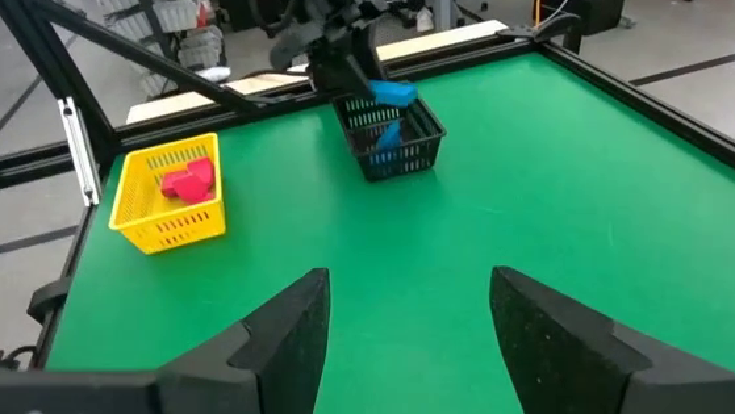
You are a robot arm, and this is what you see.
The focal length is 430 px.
[request] Is the point at 79,168 in front of the point at 258,238, as seen from the camera? Return a boolean.
[reply] False
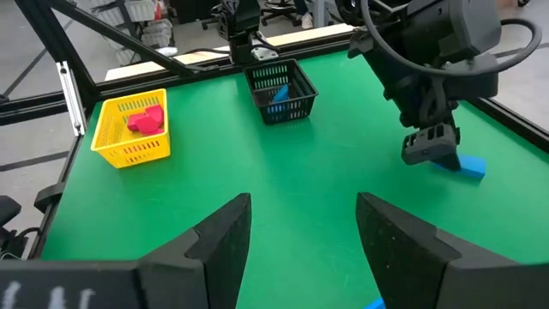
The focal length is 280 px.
[request] Is the point at 393,209 in front of the point at 397,184, as seen from the camera? Return a boolean.
[reply] True
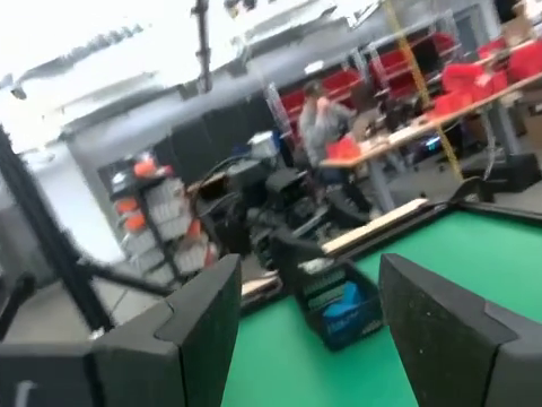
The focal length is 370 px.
[request] Is the point at 50,261 in front of the point at 518,140, as seen from the camera? Return a boolean.
[reply] True
